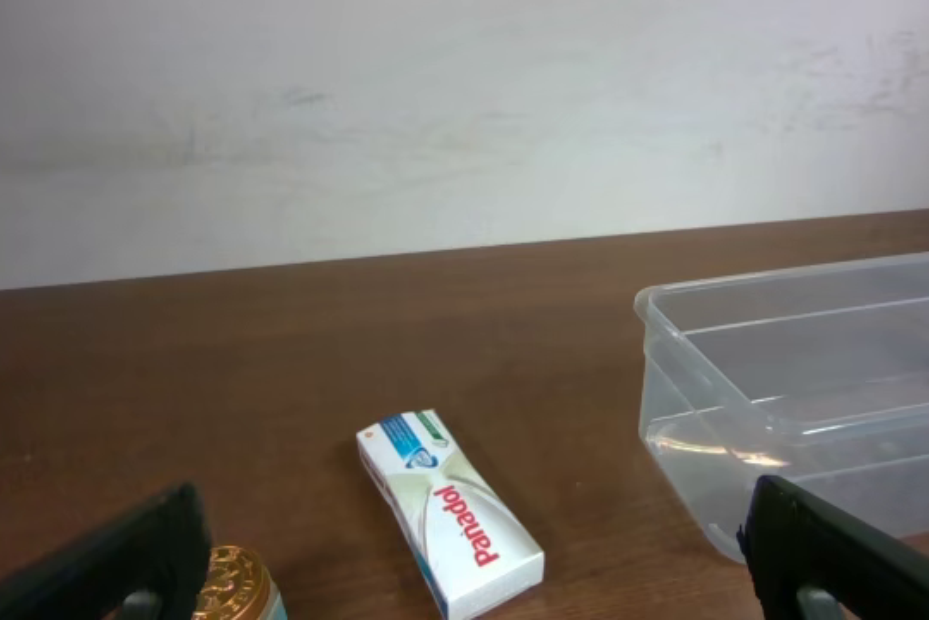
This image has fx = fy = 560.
### Relative to my fingertips, how far to the side is the gold-capped jar at 241,596? Tell me briefly.
From here, 0.090 m to the left.

### Forward gap along the tool axis between gripper tips and the gold-capped jar at 241,596? Tell me briefly.
Approximately 0.070 m.

### Based on the wrist camera, what up or down move of the end effector aligns it with the gold-capped jar at 241,596? Answer in a sentence.
You need 0.117 m down.

